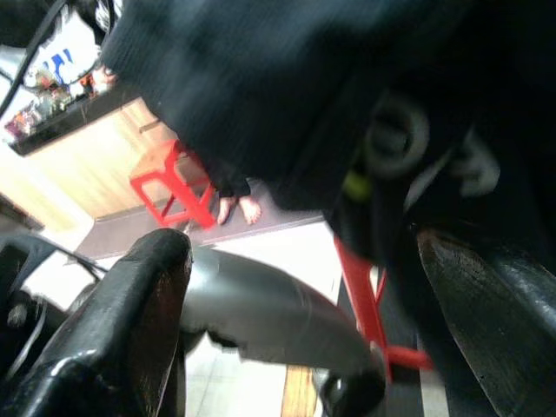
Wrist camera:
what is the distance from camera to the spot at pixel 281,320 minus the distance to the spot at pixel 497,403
approx. 30.5 centimeters
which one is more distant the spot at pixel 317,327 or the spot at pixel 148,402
the spot at pixel 317,327
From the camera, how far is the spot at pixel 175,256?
approx. 8.6 centimeters
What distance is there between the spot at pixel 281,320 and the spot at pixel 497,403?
approx. 31.9 centimeters
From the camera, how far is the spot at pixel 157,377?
approx. 7.1 centimeters
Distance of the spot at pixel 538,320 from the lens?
approx. 6.2 centimeters
